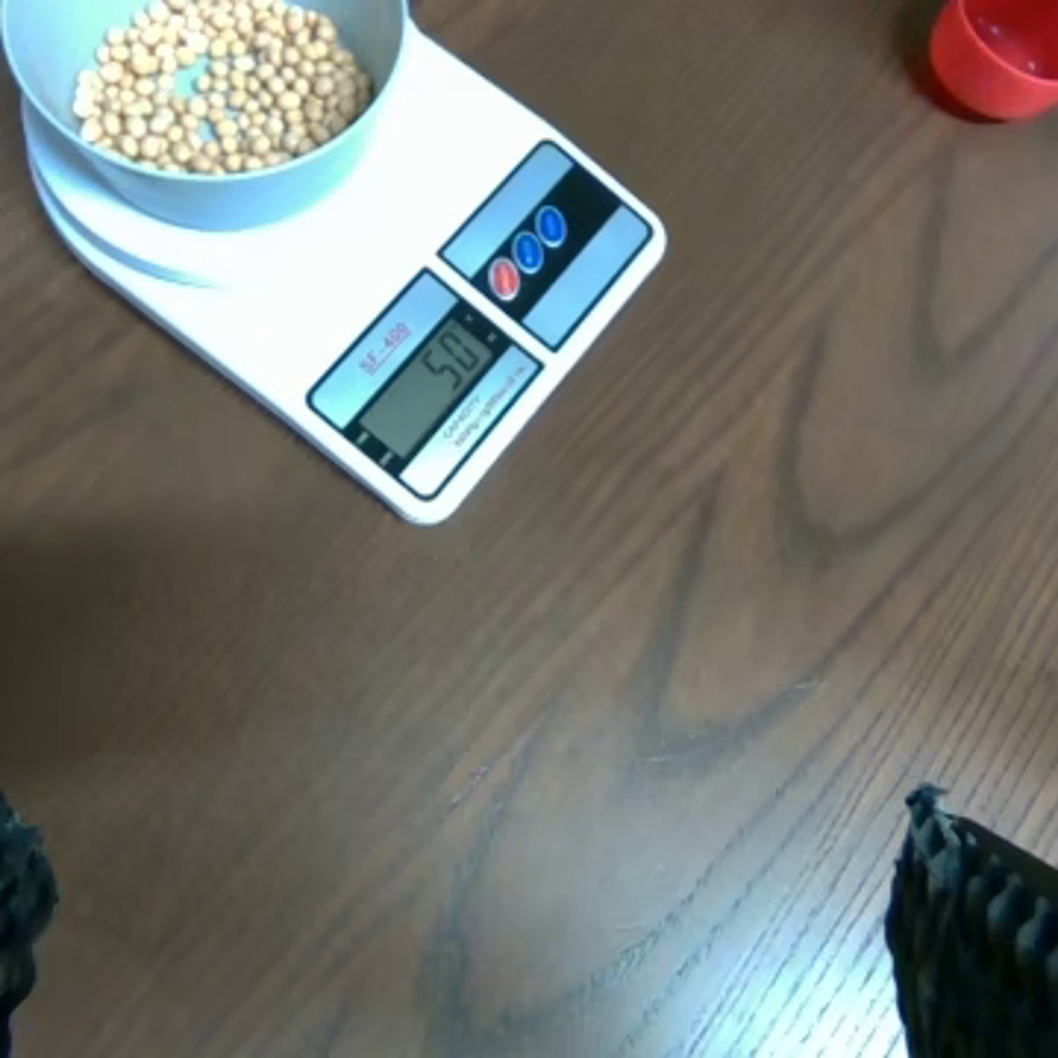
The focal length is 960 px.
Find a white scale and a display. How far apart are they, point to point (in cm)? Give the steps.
White scale: at (342, 307), depth ≈ 33.1 cm
Display: at (442, 371), depth ≈ 33.4 cm
Gap in the image plane ≈ 4.1 cm
Depth gap = 33.4 - 33.1 = 0.3 cm
Total distance = sqrt(gap in the image plane^2 + depth gap^2) = sqrt(4.1^2 + 0.3^2) = 4.1 cm
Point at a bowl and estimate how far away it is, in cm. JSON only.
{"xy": [48, 69], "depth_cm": 29.6}
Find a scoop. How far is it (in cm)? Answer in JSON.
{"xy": [1041, 57], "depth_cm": 41.0}
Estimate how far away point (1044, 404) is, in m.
0.382
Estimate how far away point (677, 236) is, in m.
0.382
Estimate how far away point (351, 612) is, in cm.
32.5
